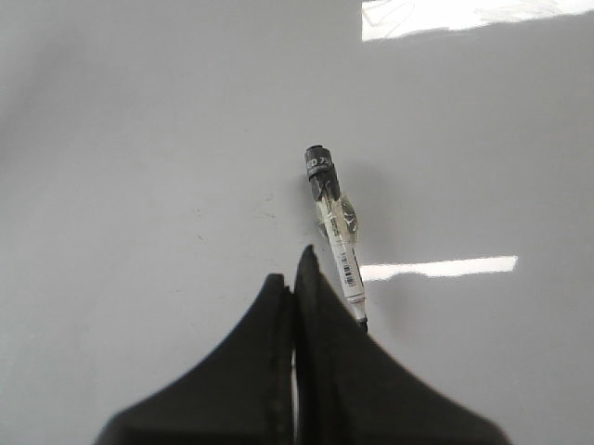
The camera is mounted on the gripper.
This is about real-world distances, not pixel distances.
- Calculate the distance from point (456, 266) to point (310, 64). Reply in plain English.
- Roughly 19.9 centimetres in a straight line.
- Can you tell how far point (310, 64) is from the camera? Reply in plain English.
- Somewhere near 38.0 centimetres.
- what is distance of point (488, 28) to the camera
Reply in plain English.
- Estimated at 37.5 centimetres.
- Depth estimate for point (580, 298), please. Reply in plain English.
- Around 32.7 centimetres.
